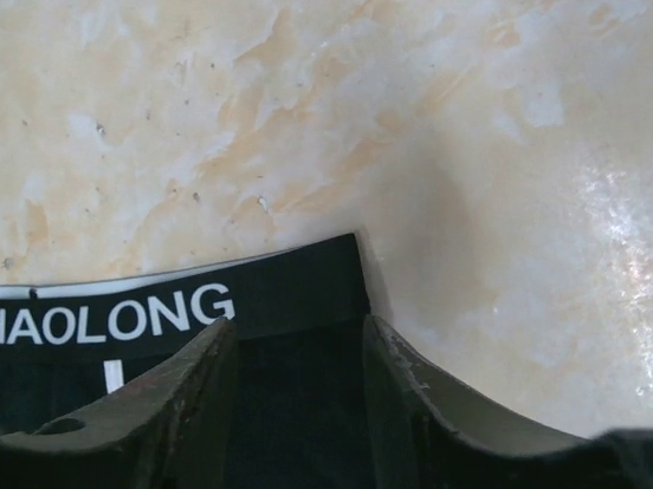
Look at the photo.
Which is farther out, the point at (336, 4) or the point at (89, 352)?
point at (89, 352)
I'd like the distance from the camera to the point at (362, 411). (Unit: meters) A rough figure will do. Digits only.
0.19
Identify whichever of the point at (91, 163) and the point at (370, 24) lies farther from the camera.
point at (91, 163)
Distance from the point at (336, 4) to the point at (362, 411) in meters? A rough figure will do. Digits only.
0.15
